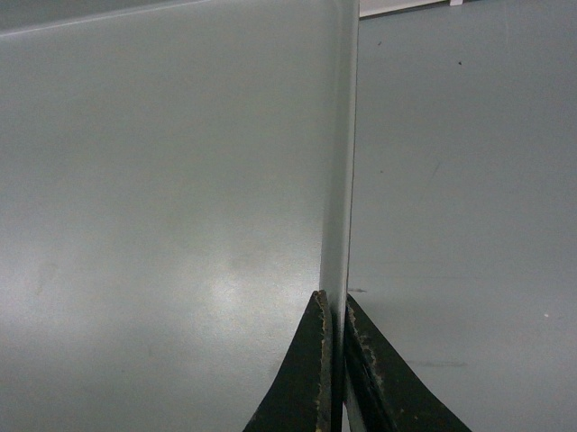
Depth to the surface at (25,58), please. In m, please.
0.19
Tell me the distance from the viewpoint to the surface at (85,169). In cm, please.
15
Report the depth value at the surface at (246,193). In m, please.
0.13
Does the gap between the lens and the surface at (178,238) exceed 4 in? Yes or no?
yes
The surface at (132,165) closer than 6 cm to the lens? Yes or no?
no
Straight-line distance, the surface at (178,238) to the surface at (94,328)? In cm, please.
4
